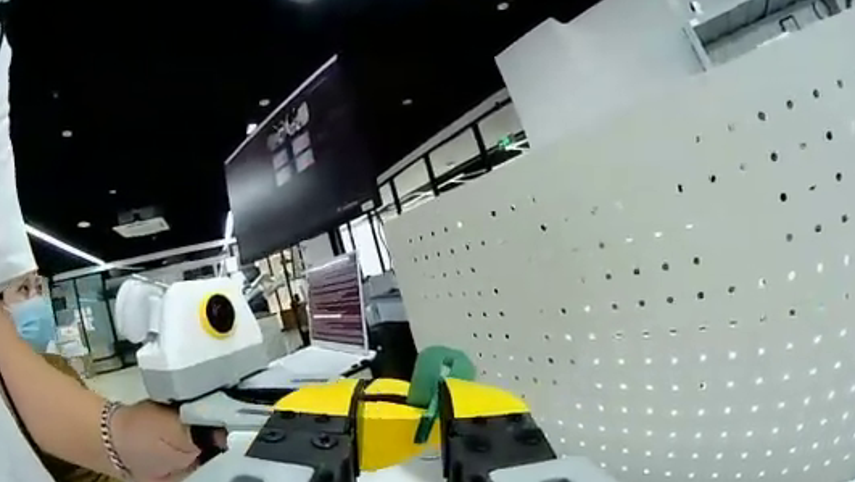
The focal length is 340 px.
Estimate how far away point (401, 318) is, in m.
2.853
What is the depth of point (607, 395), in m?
0.235
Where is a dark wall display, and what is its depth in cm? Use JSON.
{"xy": [297, 157], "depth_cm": 77.7}
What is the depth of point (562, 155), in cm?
25.1
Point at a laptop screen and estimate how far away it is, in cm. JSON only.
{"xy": [337, 303], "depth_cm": 85.2}
